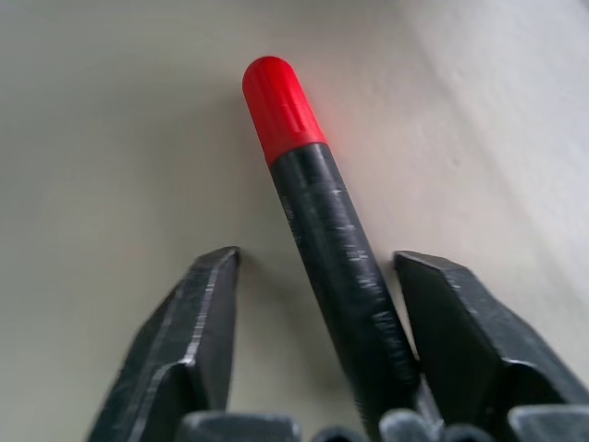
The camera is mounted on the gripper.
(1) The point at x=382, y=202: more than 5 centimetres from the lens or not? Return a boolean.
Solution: true
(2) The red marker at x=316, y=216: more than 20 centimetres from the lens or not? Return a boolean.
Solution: false
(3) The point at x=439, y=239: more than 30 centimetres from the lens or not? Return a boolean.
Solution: false
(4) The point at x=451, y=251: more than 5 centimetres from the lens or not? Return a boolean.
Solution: true
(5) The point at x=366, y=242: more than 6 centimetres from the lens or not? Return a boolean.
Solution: true
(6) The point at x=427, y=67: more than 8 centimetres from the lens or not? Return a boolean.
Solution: true
